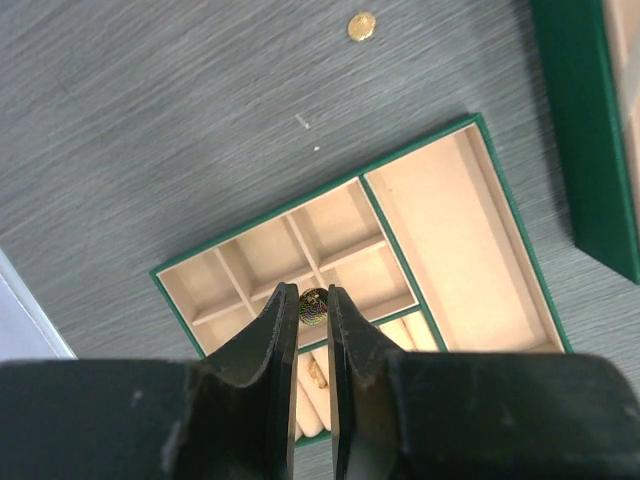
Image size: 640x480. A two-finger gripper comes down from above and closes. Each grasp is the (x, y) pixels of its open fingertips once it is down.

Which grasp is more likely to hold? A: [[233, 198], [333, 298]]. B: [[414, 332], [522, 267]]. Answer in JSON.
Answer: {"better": "A", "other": "too_narrow"}

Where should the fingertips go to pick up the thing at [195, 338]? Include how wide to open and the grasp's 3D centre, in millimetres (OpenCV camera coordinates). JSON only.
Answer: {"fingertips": [[290, 179], [344, 286]], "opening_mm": 74, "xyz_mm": [-2, -5, 240]}

